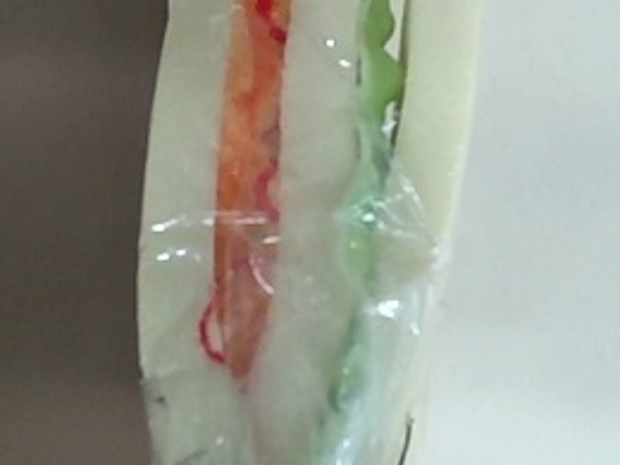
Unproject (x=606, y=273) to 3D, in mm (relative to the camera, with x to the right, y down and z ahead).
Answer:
(91, 12, 279)

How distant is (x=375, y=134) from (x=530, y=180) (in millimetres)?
139

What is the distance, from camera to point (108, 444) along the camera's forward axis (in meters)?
0.33

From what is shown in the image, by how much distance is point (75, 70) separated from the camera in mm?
271

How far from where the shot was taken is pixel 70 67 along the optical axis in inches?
10.68

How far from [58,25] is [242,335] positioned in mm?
168

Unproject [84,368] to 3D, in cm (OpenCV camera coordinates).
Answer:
(-7.4, 4.4, 31.4)

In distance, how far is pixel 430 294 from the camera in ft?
0.46

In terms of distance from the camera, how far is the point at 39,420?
325 millimetres

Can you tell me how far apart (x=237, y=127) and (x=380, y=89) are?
24mm

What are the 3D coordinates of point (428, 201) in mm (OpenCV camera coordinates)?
(18, -5, 140)

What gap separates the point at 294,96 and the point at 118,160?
15.2 centimetres

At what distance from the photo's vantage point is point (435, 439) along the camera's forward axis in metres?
0.31

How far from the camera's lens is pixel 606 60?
9.94 inches

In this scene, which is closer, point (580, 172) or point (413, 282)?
point (413, 282)

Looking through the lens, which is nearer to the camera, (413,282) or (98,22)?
(413,282)

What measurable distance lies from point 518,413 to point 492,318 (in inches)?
1.44

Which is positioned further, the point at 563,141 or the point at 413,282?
the point at 563,141

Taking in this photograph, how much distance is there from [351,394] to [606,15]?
0.16 metres

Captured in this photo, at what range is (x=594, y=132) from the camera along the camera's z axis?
10.28 inches

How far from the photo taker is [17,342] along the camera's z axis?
1.025 feet
